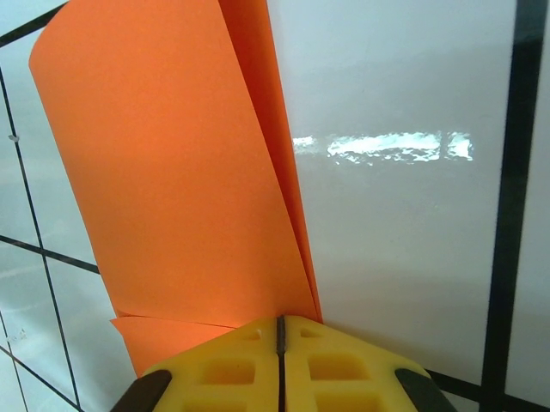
How far from the camera would you say the point at (x=436, y=296) is (centimeters)? Roughly is fine. Tell me briefly. Roughly 7 centimetres from the viewpoint.
Along the viewing direction, how far away is the point at (x=450, y=378) (centimeters)? Roughly is fine. Tell me briefly. 7 centimetres or so.
Which one is closer up, the point at (x=216, y=251) or the point at (x=471, y=242)? Tell me briefly. Should be the point at (x=471, y=242).
Who's farther from the camera here, the point at (x=16, y=330) or the point at (x=88, y=130)? Answer in a sentence. The point at (x=16, y=330) is farther.
Using depth, how far is the point at (x=471, y=242) from the point at (x=16, y=330) (centimeters)? Roughly is fine. Tell me briefly. About 29 centimetres.
What's the depth to the point at (x=119, y=355) (centimeters)? Roughly is fine. Answer in a sentence. I'd say 16 centimetres.
In three-dimensional space, how far apart are the point at (x=119, y=355) and the point at (x=88, y=130) (centimeters)? Roughly is fine. Answer in a sentence. It comes to 10 centimetres.
How far apart are the point at (x=436, y=296) and the point at (x=216, y=251) in real space, point to point (centimeters)? Roughly is fine. Tell me briefly. approx 6 centimetres
